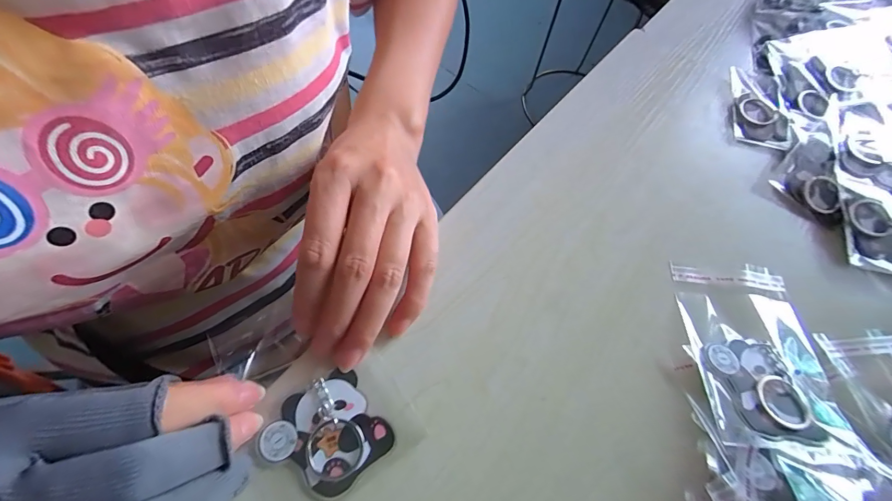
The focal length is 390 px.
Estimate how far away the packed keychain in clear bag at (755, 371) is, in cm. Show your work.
Endpoints: (670, 266), (862, 453)
True span ~ 14.6 cm
Span in pixels = sqrt((862 - 670)**2 + (453 - 266)**2) = 268 px
Distance = focal length * true span / span in pixels = 390 * 14.6 / 268 = 21.2 cm
